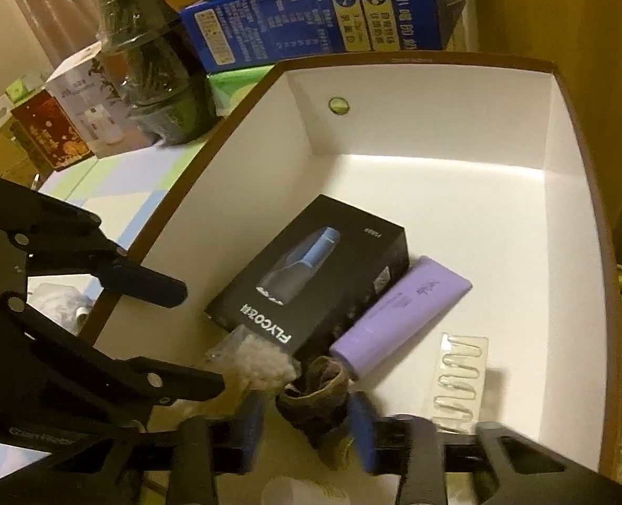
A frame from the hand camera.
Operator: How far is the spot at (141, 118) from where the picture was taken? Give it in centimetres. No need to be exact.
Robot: 49
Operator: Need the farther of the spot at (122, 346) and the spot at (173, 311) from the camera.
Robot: spot at (173, 311)
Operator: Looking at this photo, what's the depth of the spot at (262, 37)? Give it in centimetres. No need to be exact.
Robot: 37
